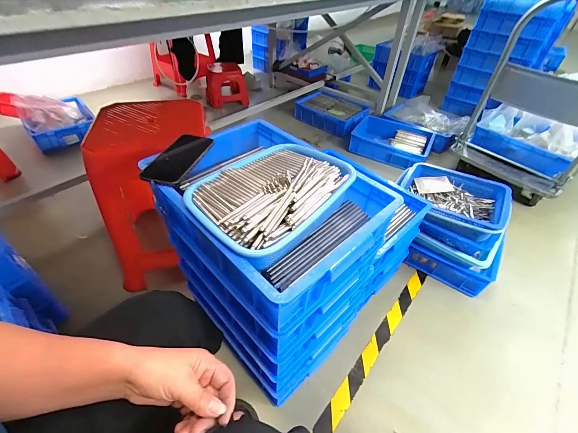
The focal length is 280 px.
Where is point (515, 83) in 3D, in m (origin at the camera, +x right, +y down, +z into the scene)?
(0.888, -0.521, 1.094)

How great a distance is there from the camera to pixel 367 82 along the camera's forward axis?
217.5cm

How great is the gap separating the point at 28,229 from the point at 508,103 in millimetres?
2180

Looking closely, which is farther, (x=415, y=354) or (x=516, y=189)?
(x=516, y=189)

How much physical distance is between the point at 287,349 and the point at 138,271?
0.582 m

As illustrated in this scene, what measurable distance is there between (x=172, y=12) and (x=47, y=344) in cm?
52.8

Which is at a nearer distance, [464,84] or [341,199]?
[341,199]

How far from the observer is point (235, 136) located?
0.621 meters

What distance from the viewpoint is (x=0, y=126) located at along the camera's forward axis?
1.461m

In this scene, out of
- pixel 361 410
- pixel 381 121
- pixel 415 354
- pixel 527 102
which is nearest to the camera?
pixel 361 410

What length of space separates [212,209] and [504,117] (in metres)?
1.417

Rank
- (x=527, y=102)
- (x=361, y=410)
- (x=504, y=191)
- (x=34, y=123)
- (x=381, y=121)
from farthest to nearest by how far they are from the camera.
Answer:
(x=381, y=121) → (x=34, y=123) → (x=527, y=102) → (x=504, y=191) → (x=361, y=410)

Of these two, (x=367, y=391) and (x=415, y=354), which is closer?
(x=367, y=391)

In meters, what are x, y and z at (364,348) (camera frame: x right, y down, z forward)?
(0.213, 0.372, 0.789)

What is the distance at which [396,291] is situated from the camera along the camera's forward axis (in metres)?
0.921

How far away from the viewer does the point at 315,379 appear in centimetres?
73.2

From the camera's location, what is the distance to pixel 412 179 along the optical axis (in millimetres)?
999

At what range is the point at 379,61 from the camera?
90.83 inches

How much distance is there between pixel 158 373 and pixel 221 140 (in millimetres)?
469

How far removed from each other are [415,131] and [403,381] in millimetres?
1274

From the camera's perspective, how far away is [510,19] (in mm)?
1592

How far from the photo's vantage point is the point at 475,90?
1.917 metres

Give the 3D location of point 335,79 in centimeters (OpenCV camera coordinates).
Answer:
(33.4, -99.4, 202.8)
